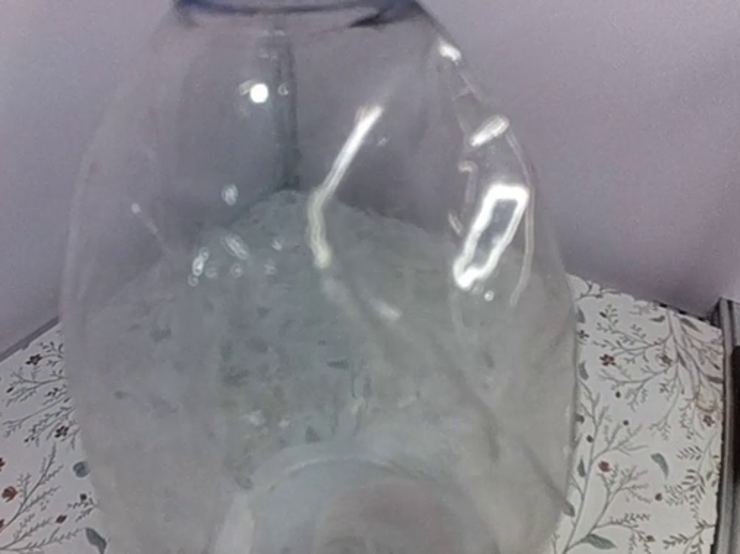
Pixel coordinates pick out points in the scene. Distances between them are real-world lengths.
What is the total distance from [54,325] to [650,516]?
0.654 meters

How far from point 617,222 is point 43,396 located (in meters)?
0.719

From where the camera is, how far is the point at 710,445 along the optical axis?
386mm

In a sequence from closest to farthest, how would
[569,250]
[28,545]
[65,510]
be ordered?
[28,545] → [65,510] → [569,250]

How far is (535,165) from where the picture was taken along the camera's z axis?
627 mm

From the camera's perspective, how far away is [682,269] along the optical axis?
600mm

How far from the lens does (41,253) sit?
0.507 metres

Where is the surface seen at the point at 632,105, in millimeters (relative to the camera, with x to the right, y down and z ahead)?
(322, -209, 529)

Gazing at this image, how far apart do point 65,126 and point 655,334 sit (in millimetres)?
735

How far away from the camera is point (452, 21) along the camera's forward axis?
1.877 feet

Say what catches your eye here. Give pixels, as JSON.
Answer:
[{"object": "bottle", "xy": [313, 322]}]

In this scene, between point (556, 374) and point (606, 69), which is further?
point (606, 69)

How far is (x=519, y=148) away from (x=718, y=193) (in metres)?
0.274

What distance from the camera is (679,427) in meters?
0.407

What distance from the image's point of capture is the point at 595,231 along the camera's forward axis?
24.87 inches

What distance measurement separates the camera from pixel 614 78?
1.716ft

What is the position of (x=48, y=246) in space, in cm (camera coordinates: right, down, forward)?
(-38.6, -3.9, 51.5)

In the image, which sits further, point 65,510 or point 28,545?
point 65,510
